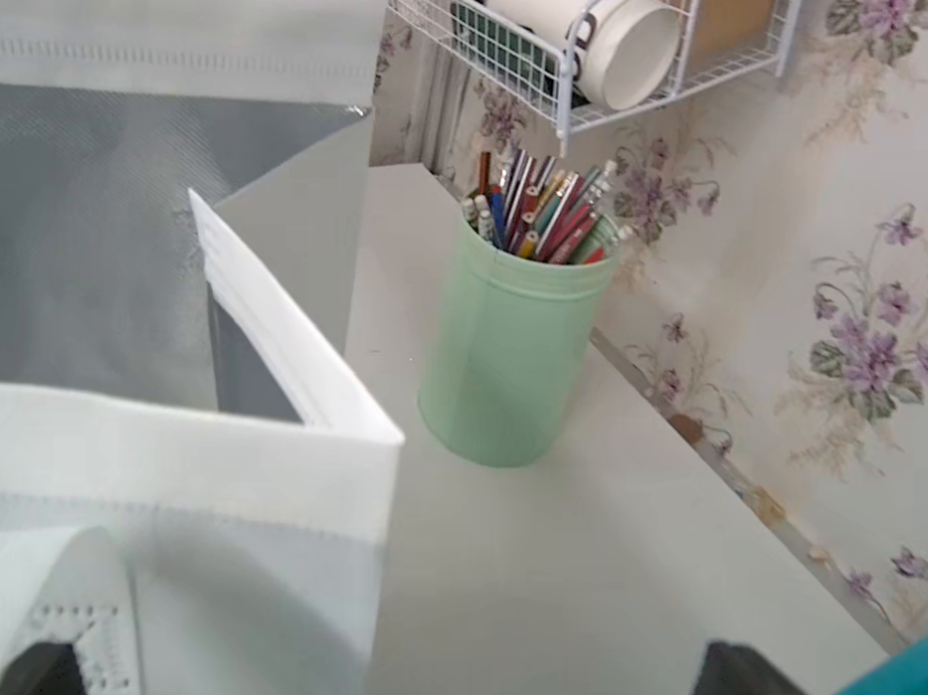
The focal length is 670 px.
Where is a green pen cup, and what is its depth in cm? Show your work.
Pixel: (521, 308)
Edge pixels: (439, 333), (579, 366)
Size in pixels = √((579 - 439)² + (366 - 333)²) = 144 px
Real size ≈ 9.2 cm
Depth = focal length · real size / size in pixels = 670 · 9.2 / 144 = 42.8 cm
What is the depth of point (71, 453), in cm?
10.2
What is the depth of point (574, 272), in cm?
38.3
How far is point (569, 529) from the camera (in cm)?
43.6
